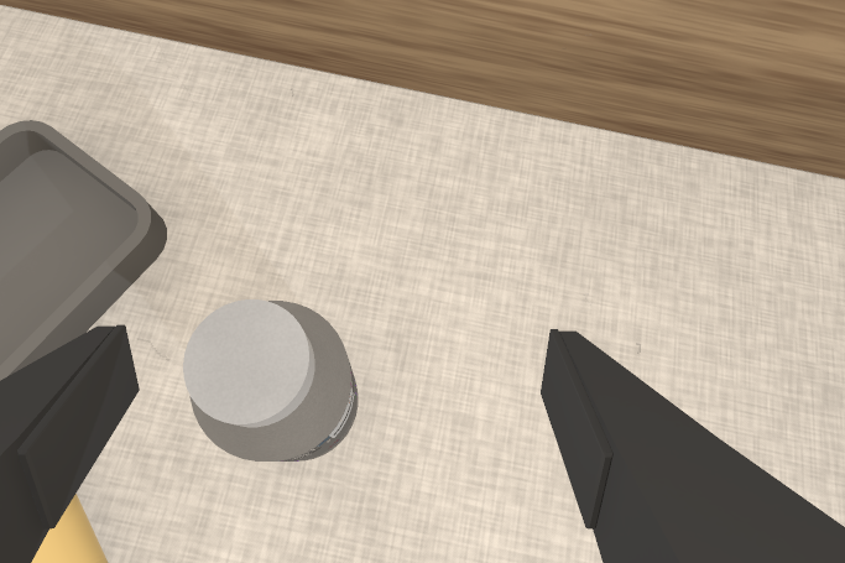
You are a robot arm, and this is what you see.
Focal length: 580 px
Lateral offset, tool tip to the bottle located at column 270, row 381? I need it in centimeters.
2.0cm to the left.

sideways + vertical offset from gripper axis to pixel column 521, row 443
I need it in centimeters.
6.0cm to the right, 10.8cm down.

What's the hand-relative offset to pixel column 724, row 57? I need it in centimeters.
22.8cm to the right, 1.4cm up, 30.5cm forward.

